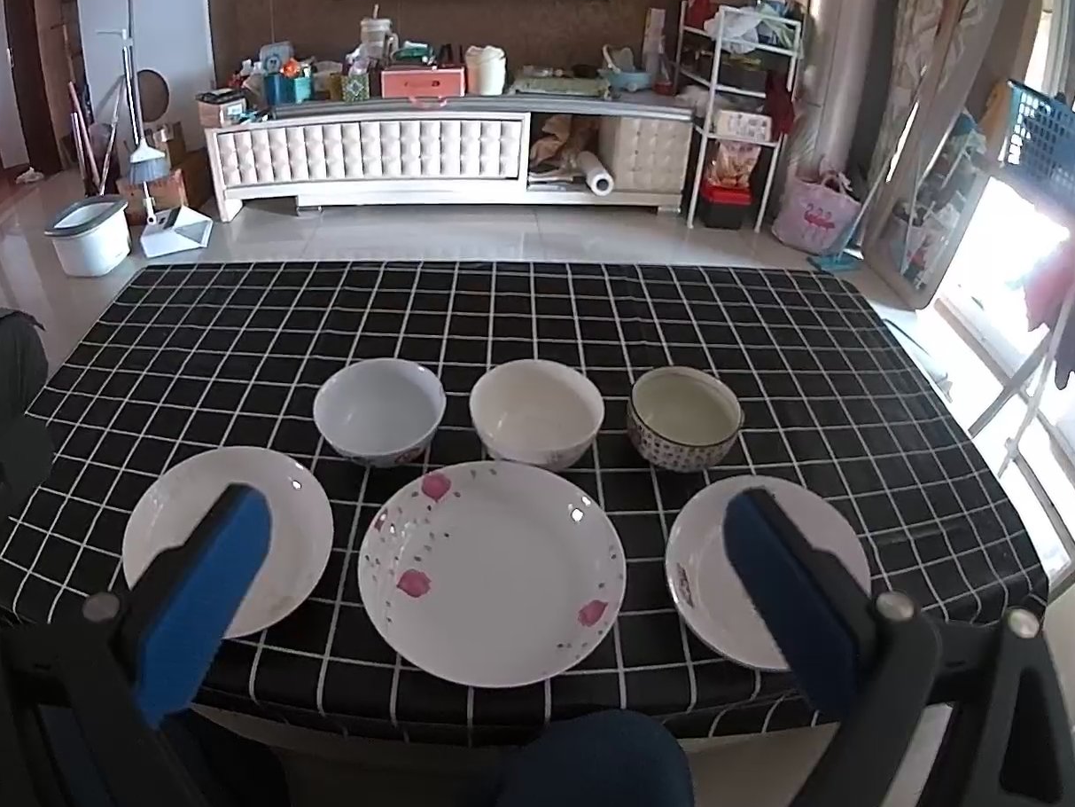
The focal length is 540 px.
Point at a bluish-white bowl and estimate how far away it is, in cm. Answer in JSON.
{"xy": [378, 410], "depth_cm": 47.8}
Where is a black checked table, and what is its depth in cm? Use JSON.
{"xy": [496, 317], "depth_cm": 64.2}
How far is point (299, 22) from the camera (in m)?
1.739
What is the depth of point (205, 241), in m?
1.717
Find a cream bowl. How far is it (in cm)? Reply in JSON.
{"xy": [536, 414], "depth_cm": 47.7}
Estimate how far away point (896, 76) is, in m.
1.450
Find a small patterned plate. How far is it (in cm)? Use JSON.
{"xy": [709, 574], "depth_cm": 36.1}
